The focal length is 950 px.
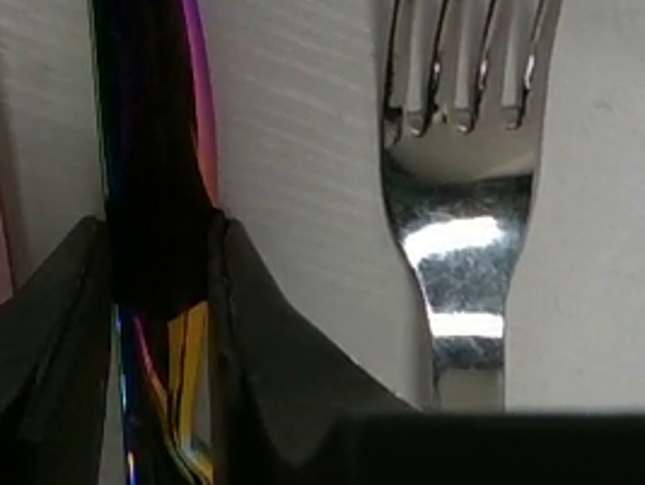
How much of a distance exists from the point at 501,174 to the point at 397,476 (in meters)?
0.119

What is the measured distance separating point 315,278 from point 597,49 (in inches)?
2.19

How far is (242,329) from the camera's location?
3.88 inches

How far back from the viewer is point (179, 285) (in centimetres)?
14.6

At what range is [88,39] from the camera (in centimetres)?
13.4

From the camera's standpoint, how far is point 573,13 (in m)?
0.141

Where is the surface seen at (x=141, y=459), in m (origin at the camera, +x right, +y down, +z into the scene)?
(-0.030, 0.035, 0.157)

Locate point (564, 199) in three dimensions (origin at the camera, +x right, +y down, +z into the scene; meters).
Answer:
(0.037, -0.007, 0.154)

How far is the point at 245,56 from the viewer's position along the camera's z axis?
0.453 feet

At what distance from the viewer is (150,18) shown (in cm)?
12.8

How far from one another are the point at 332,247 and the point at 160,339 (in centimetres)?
3.1

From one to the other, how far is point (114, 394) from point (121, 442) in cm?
1.1

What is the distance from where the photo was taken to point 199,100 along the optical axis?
13.5 cm

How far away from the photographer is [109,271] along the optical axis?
0.425 feet

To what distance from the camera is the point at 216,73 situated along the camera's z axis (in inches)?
5.45

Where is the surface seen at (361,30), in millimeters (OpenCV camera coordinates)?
(5, -31, 138)

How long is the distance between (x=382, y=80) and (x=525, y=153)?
0.025 meters

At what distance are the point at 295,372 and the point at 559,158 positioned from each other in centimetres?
7.7
